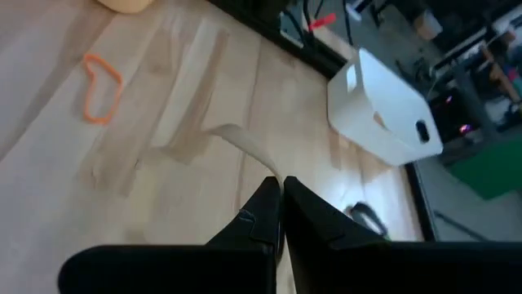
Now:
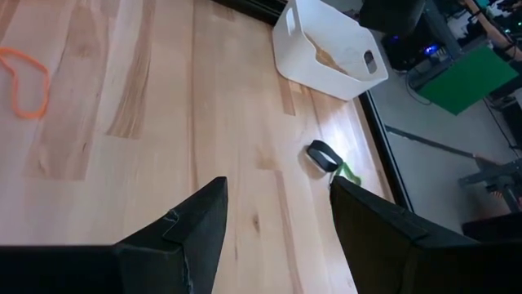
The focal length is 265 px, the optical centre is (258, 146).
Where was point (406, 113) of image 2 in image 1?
[433, 188]
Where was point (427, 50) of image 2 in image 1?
[462, 128]
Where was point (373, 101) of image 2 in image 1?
[419, 173]
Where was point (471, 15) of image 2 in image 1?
[511, 102]
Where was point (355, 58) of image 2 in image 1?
[407, 125]
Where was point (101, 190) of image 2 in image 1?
[143, 212]
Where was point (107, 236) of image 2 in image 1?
hidden
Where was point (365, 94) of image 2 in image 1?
[412, 164]
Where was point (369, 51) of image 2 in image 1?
[421, 121]
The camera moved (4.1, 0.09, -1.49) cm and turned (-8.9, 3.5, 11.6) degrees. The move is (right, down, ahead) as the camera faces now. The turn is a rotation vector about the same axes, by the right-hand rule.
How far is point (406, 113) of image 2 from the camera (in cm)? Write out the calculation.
In image 1: (433, 188)
Lens distortion: small
With the camera's turn undone = (433, 188) rotated by (8.9, -3.5, -11.6) degrees = (411, 113)
Shift in x = 411 - 406 = 5 px, too small to triangulate
Depth: about 263.4 cm
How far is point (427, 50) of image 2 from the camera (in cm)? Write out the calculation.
In image 1: (462, 128)
Lens distortion: small
With the camera's turn undone = (462, 128) rotated by (8.9, -3.5, -11.6) degrees = (432, 49)
Shift in x = 432 - 427 = 5 px, too small to triangulate
Depth: about 275.0 cm
